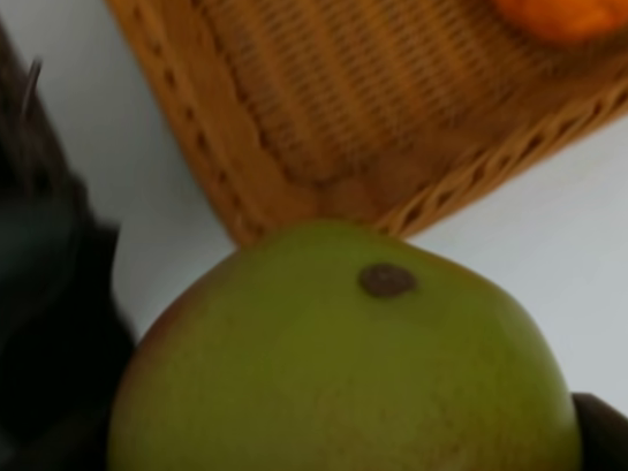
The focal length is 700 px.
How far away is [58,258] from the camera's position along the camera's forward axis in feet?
0.656

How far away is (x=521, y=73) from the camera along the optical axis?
30.8cm

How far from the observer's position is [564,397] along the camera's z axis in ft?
0.320

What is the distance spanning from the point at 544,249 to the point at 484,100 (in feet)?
0.233

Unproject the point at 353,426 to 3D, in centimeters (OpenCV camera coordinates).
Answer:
(0.5, 2.3, 8.2)

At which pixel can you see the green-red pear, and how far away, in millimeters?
(338, 394), 84 millimeters

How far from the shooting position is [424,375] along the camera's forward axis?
86 mm

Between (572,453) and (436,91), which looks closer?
(572,453)

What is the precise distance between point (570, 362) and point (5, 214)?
23.9 cm

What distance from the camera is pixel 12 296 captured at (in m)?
0.188

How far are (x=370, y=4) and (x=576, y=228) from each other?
13.5cm

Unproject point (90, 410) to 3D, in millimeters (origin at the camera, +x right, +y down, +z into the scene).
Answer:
(-35, 28, 111)

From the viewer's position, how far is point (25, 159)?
22.7cm

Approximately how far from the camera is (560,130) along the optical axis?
25.2cm

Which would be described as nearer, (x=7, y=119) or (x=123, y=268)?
(x=7, y=119)

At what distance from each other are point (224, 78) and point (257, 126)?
24 millimetres

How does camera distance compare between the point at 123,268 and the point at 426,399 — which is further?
the point at 123,268

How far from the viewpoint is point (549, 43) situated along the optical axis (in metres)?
0.308
